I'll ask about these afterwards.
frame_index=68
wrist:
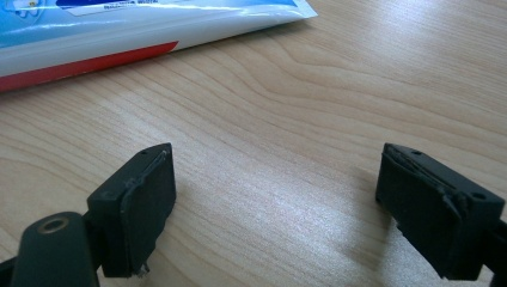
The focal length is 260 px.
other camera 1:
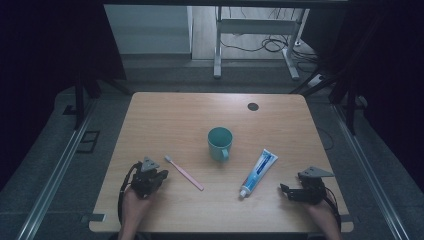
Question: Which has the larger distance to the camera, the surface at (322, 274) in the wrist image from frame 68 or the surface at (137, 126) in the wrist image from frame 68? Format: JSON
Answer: {"result": "surface at (137, 126) in the wrist image from frame 68"}

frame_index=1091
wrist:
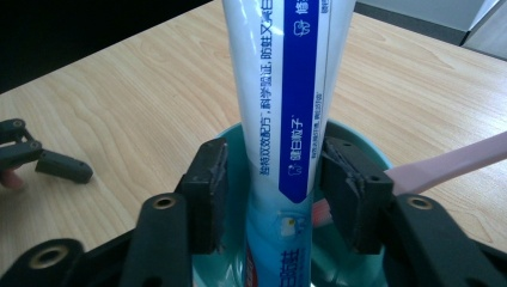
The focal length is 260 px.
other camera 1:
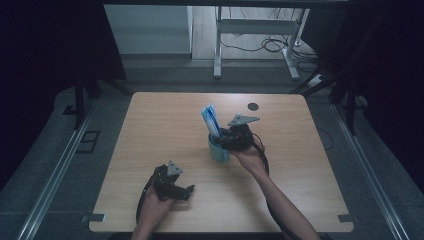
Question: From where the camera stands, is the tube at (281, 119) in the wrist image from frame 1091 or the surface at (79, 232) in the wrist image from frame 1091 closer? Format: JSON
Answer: {"result": "tube at (281, 119) in the wrist image from frame 1091"}

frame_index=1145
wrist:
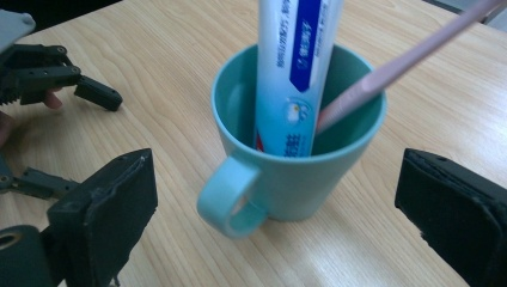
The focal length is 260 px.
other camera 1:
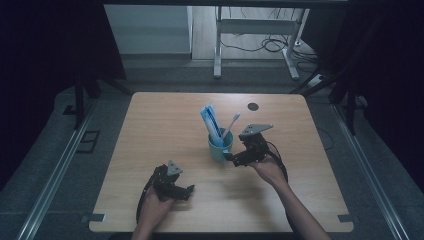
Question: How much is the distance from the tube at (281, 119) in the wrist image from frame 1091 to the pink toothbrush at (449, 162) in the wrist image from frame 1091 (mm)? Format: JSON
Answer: {"result_mm": 50}

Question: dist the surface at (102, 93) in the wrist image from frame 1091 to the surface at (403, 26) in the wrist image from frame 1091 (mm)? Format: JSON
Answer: {"result_mm": 1591}

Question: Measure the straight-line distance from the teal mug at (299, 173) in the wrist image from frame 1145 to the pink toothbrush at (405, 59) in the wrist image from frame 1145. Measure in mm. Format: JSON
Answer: {"result_mm": 65}

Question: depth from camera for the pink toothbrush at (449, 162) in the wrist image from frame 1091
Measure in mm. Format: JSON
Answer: {"result_mm": 74}

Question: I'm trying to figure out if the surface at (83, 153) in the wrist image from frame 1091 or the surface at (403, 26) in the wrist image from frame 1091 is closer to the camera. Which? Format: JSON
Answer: {"result": "surface at (83, 153) in the wrist image from frame 1091"}

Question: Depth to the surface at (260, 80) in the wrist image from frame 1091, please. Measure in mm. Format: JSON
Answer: {"result_mm": 71}

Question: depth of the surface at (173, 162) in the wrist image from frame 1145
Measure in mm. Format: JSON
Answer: {"result_mm": 230}

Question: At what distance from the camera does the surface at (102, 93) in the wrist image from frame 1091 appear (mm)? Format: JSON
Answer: {"result_mm": 318}

